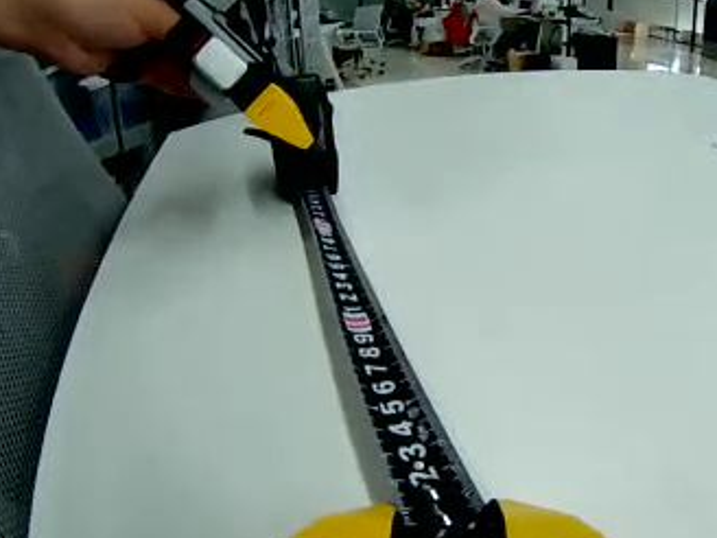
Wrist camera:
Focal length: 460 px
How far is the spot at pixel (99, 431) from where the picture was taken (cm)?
About 16.8 cm.
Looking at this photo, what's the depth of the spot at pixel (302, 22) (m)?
About 1.016 m.
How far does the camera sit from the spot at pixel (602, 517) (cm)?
About 10.9 cm.
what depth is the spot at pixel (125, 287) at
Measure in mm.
About 266 mm.
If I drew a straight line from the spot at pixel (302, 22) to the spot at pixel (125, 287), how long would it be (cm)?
About 96.4 cm.
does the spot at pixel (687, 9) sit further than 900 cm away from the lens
No.
